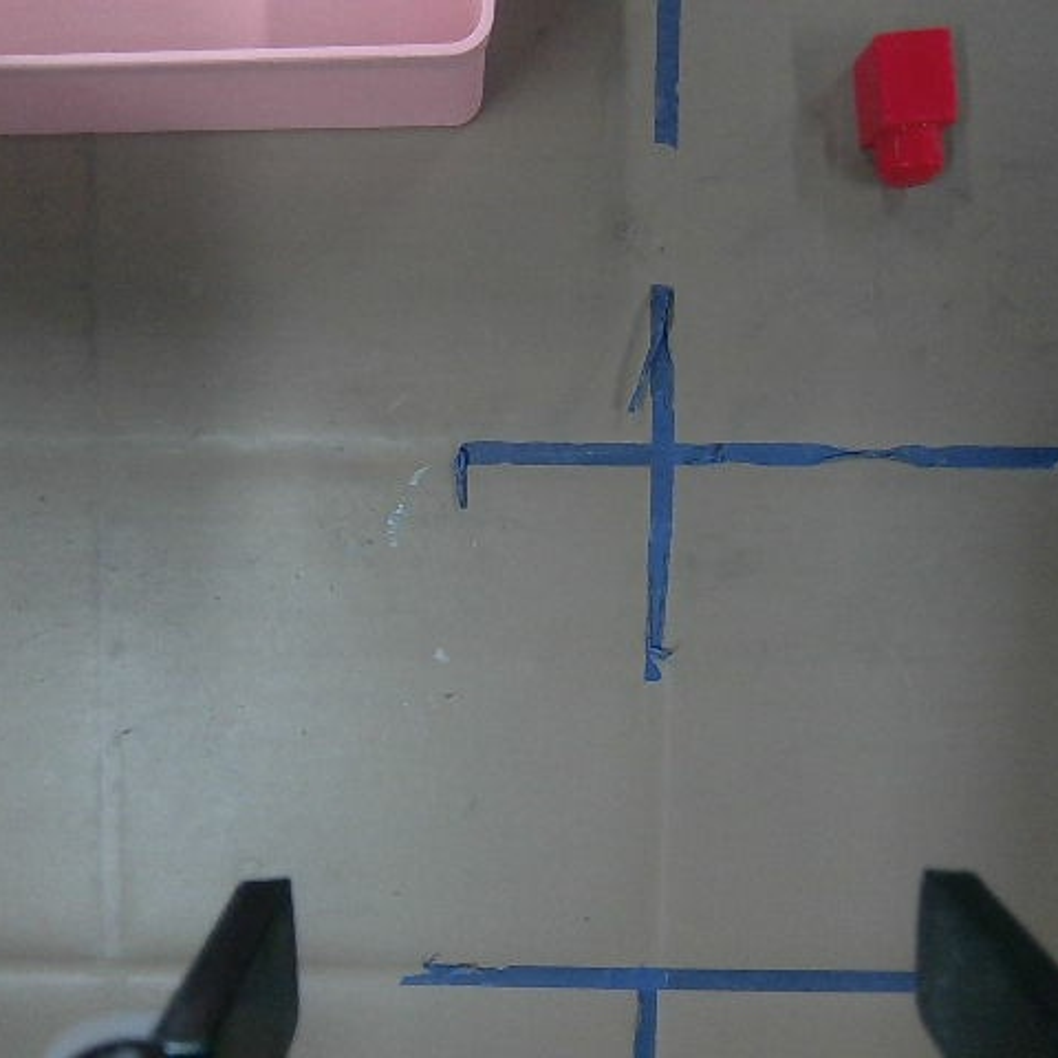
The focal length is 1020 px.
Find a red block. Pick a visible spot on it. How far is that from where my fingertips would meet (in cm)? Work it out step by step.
Where the fingertips would meet: at (600, 901), depth ≈ 16.0 cm
Red block: at (904, 98), depth ≈ 40.9 cm
Ahead = object depth − fingertip depth = 40.9 − 16.0 = 24.9 cm
Right of the fingertips ≈ 14.1 cm
Down from the fingertips ≈ -23.2 cm
Distance = √(ahead² + right² + down²) = √(24.9² + 14.1² + (-23.2)²) = 36.8 cm
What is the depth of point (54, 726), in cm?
46.6
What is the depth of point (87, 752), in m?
0.466
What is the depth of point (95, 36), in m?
0.439
